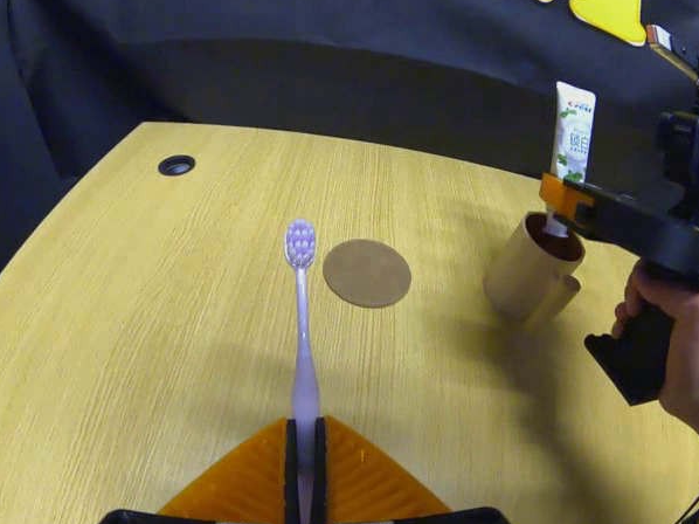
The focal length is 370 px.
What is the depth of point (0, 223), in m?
0.536
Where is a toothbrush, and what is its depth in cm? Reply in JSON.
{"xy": [300, 232], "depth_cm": 17.5}
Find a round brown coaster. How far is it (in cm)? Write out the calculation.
Location: (368, 275)
Edge pixels: (324, 273), (410, 273)
Size in pixels = 410 - 324 = 86 px
Actual size ≈ 9.0 cm
Depth = focal length · actual size / size in pixels = 370 · 9.0 / 86 = 38.7 cm
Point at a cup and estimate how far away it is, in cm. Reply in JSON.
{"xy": [530, 284], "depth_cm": 31.2}
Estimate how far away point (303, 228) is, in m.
0.175
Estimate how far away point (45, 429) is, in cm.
20.9
